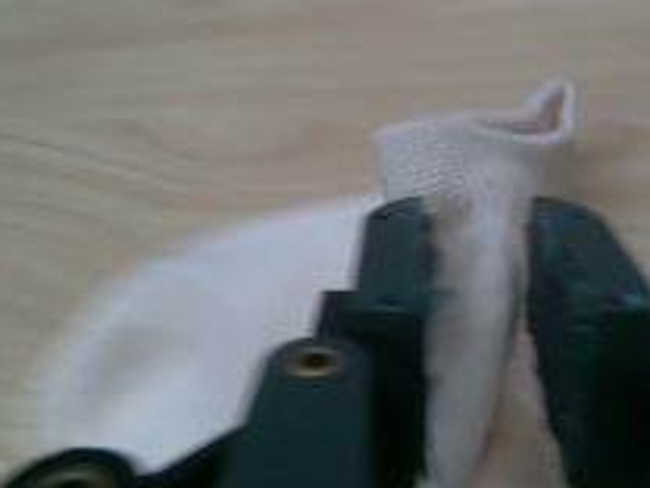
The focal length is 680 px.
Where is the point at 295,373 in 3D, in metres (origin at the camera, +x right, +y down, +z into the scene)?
(-0.003, 0.013, 0.071)

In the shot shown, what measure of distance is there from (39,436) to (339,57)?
14.1 cm

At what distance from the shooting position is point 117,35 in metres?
0.289

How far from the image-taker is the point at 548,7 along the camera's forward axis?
0.181 m

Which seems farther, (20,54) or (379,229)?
(20,54)

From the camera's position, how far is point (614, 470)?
0.074 meters

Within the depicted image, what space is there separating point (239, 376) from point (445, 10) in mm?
121

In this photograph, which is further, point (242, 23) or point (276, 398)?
point (242, 23)

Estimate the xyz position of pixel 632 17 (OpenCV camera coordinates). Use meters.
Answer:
(0.080, -0.059, 0.165)

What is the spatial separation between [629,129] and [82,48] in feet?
0.764

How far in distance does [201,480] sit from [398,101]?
0.478 feet

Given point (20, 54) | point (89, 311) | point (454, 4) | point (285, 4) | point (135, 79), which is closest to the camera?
point (454, 4)

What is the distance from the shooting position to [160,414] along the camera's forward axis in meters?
0.187

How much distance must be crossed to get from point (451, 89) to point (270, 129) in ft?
0.199

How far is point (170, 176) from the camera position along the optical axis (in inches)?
9.07

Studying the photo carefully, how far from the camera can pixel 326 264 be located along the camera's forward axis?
180 millimetres

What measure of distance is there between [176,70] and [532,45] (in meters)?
0.136

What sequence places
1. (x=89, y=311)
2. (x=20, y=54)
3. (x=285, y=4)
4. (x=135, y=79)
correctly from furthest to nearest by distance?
(x=20, y=54)
(x=135, y=79)
(x=285, y=4)
(x=89, y=311)

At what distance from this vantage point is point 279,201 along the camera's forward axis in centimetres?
20.0

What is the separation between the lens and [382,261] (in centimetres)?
8.5

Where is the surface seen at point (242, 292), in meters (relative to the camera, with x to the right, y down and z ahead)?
(-0.022, 0.013, 0.191)

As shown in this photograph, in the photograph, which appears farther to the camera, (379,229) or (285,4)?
(285,4)

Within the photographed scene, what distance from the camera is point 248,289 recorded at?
0.191 m
